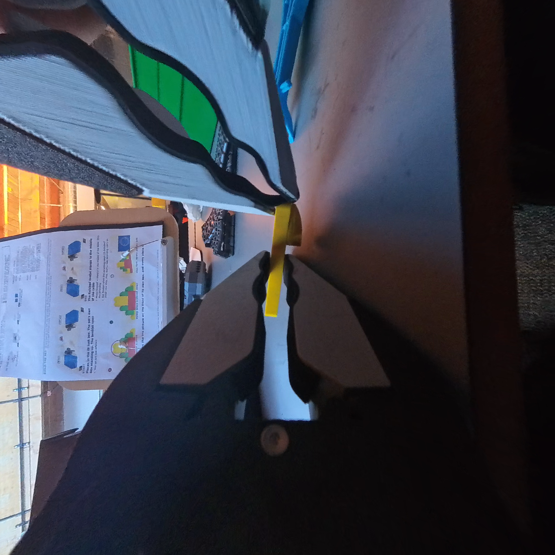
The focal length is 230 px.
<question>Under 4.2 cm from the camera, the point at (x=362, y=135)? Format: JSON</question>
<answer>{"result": false}</answer>
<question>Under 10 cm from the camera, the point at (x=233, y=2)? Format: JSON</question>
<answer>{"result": true}</answer>
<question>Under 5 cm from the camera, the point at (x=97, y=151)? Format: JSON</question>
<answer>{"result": false}</answer>
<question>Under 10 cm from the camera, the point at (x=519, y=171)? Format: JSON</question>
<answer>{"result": true}</answer>
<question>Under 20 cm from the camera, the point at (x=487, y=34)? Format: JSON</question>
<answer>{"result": true}</answer>
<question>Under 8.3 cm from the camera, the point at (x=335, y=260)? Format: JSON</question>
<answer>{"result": false}</answer>
